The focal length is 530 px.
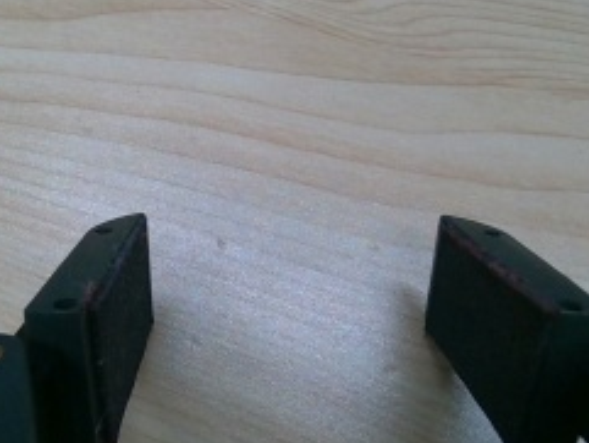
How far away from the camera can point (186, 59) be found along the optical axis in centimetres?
14.6

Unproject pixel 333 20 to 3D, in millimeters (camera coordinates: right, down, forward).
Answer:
(11, -58, 157)

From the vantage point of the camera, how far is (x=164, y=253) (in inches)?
4.63

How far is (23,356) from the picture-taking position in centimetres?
6.0

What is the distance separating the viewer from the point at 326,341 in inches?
4.35

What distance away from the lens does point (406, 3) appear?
163 millimetres

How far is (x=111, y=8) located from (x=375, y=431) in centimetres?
13.5

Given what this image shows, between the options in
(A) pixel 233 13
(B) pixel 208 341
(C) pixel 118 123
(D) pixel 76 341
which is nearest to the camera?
(D) pixel 76 341

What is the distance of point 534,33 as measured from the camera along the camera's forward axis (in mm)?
161

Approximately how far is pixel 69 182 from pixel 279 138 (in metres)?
0.053

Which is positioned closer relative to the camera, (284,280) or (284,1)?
(284,280)

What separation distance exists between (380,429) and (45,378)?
0.212ft

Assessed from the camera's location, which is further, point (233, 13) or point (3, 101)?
point (233, 13)

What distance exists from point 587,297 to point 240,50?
0.110 meters

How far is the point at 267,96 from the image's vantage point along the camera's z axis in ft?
0.465

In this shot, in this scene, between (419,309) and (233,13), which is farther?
(233,13)

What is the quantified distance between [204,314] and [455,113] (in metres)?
0.084

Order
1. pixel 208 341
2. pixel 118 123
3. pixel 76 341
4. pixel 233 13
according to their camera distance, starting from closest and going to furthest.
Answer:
pixel 76 341 < pixel 208 341 < pixel 118 123 < pixel 233 13

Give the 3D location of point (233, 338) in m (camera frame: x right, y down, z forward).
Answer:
(-0.013, 0.024, 0.109)

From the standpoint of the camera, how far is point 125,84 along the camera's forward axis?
14.0 centimetres

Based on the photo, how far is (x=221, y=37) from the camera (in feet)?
0.495

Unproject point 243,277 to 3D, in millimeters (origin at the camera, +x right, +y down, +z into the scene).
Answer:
(-11, 12, 116)
